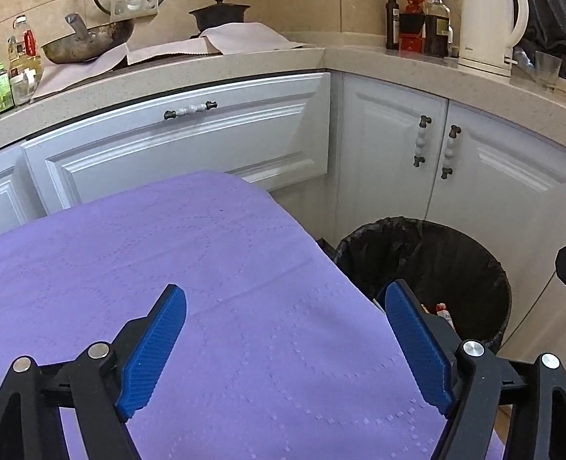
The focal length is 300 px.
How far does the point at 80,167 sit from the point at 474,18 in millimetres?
976

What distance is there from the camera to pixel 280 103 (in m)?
0.704

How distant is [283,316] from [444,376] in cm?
19.6

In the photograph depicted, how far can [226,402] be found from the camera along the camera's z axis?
0.193 metres

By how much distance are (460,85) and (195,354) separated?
1.893 ft

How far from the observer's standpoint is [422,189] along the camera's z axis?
2.123 ft

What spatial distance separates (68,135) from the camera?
48.1 cm

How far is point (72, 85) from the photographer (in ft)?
1.652

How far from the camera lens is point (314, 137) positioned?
817mm

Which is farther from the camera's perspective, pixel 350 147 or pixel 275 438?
pixel 350 147

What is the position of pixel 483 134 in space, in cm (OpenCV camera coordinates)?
(38.2, -17.5, 45.9)

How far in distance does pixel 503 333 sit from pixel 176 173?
2.287 ft

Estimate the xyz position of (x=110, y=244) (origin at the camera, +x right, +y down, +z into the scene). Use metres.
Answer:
(-0.220, 0.021, 0.340)

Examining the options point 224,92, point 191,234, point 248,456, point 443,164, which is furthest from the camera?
point 224,92

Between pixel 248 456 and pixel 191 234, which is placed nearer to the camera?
pixel 248 456

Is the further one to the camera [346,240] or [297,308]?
[346,240]

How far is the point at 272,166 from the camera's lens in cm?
79.9

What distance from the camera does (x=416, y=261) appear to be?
1.588 ft

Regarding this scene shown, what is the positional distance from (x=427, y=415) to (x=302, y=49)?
0.796m

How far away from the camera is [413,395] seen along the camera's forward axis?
0.184m

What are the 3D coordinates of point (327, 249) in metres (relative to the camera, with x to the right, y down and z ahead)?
(0.171, 0.074, 1.146)

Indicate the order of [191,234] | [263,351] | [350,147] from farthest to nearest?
[350,147] → [191,234] → [263,351]

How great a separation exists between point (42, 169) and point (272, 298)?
1.884ft
